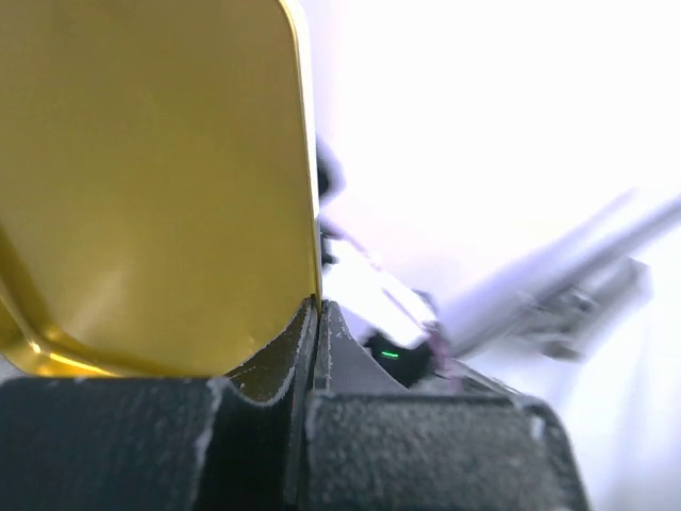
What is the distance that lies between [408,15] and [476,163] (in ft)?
0.946

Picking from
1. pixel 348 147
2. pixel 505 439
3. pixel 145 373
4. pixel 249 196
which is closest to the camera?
pixel 505 439

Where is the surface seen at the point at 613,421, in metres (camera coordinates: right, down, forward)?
(0.727, 0.431, 1.091)

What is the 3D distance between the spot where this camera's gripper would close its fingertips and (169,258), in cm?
5.8

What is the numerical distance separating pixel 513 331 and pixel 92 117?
865mm

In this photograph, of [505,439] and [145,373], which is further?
[145,373]

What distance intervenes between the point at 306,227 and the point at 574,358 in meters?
0.879

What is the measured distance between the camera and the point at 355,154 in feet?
2.464

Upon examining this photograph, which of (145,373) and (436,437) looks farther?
(145,373)

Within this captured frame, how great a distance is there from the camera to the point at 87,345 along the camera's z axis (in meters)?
0.193

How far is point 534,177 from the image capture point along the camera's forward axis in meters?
0.824

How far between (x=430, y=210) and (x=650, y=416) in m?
0.858

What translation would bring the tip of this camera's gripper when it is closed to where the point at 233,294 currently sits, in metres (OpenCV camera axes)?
(-0.033, -0.004, 0.003)

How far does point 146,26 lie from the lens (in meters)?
0.111

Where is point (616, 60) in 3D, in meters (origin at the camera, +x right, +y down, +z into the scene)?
(0.502, -0.358, 0.744)

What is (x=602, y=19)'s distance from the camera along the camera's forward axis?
0.716 meters

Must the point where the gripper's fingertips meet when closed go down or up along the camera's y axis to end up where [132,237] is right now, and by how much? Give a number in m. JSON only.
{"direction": "up", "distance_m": 0.025}

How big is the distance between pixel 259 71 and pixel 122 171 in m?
0.061

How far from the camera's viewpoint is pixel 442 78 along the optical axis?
70.7cm

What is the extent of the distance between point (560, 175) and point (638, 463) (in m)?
0.905

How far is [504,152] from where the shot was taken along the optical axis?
2.595 feet

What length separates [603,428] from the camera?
3.615ft

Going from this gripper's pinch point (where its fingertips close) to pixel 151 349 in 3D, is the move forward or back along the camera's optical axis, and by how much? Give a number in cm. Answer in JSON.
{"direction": "forward", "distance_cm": 3.2}

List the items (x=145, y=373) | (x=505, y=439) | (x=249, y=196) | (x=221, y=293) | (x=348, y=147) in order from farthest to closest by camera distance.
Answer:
(x=348, y=147)
(x=145, y=373)
(x=221, y=293)
(x=249, y=196)
(x=505, y=439)

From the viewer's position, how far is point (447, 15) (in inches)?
26.87

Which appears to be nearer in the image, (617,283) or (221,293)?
(221,293)

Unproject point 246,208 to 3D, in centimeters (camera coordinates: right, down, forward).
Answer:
(-2.9, -1.6, 13.3)
